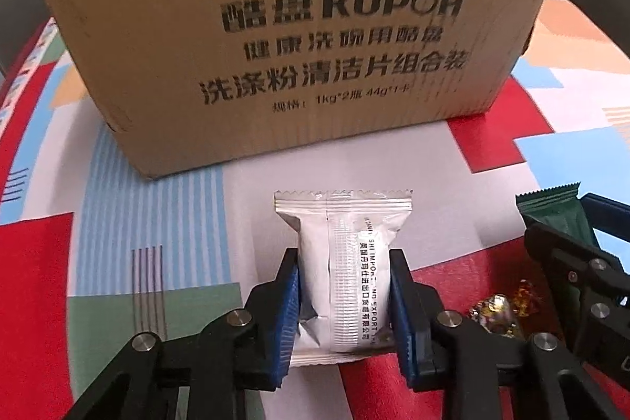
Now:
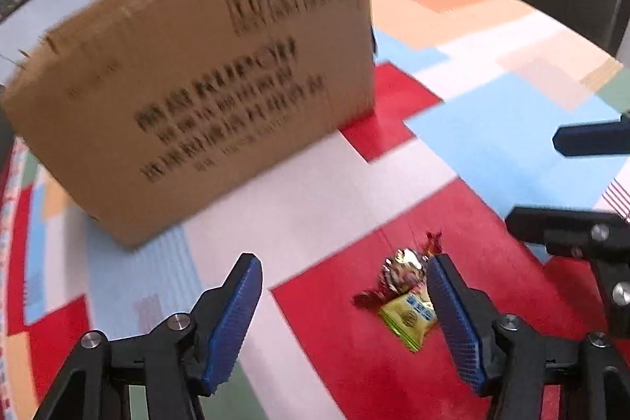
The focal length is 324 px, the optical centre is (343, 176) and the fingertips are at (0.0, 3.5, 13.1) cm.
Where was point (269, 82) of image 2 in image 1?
[412, 34]
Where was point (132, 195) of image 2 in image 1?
[173, 112]
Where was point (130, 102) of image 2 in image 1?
out of view
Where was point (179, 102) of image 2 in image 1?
[294, 11]
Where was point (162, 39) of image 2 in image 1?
out of view
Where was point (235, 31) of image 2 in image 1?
out of view
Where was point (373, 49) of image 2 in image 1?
[524, 47]
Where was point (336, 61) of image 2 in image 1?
[487, 43]
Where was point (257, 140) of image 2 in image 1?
[363, 97]
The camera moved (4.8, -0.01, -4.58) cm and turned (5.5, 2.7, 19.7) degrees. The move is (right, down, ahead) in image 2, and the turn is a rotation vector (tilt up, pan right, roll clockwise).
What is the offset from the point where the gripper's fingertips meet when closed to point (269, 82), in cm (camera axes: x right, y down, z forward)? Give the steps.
Same point in image 1: (412, 34)
Lens distortion: significant, but it mostly cancels in the depth
Corrected for the turn = (412, 34) rotated by (-5.5, -2.7, -19.7) degrees = (350, 58)
Disparity in x = 350 − 269 = 81 px
Pixels from centre = 350 − 343 = 7 px
Depth = (focal length × move right − pixels from centre × move ahead) / disparity = (324 × 4.8 − 7 × (-4.58)) / 81 = (1555.2 − (-32.06)) / 81 = 1587.26 / 81 = 19.6 cm
Right of the camera ≈ -4.7 cm
Down from the camera ≈ -6.0 cm
Offset = (right, down, depth) − fingertips = (-4.7, -6.0, 19.6) − (0.0, 3.5, 13.1) = (-4.7, -9.5, 6.5) cm
Between the fingers? no
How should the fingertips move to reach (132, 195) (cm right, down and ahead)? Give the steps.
Same point in image 1: (173, 112)
Lens distortion: too large to triangulate
Estimated depth ≈ 17.3 cm
Right of the camera ≈ -13.4 cm
Down from the camera ≈ 1.2 cm
Offset = (right, down, depth) − fingertips = (-13.4, 1.2, 17.3) − (0.0, 3.5, 13.1) = (-13.4, -2.3, 4.2) cm
Between the fingers? no
